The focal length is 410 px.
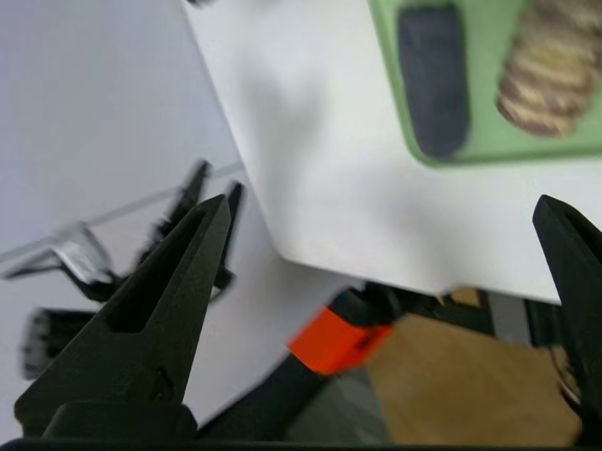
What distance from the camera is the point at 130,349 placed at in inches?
2.88

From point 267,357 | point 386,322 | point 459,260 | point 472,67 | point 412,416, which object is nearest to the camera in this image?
point 472,67

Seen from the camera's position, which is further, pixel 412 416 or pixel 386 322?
pixel 412 416

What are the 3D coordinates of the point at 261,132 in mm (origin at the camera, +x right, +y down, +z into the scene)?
(-64, -154, 686)

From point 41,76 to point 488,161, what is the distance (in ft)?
1.982

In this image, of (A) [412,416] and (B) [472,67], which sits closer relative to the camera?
(B) [472,67]

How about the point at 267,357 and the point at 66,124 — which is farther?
the point at 267,357

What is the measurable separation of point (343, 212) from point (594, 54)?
0.382 meters

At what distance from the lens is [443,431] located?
188.5 centimetres

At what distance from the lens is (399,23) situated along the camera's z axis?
331 millimetres

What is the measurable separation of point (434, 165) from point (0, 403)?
0.638 meters

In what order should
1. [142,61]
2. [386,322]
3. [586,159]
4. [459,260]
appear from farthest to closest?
[142,61] > [386,322] > [459,260] > [586,159]

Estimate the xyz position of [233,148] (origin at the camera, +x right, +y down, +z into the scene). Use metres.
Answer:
(-0.122, -0.142, 0.770)

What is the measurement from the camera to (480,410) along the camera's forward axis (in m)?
1.616

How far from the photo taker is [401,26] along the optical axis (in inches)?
12.96

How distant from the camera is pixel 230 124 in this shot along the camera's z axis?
0.764 metres

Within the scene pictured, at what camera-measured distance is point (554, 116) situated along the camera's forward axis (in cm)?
26.3

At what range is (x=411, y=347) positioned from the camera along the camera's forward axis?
6.039 ft

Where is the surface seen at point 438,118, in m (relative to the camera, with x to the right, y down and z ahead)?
(0.116, -0.091, 0.334)

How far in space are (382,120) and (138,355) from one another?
1.386 feet

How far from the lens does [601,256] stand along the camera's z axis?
0.086 m

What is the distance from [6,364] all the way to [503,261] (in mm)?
645

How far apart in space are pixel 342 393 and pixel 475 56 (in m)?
2.430
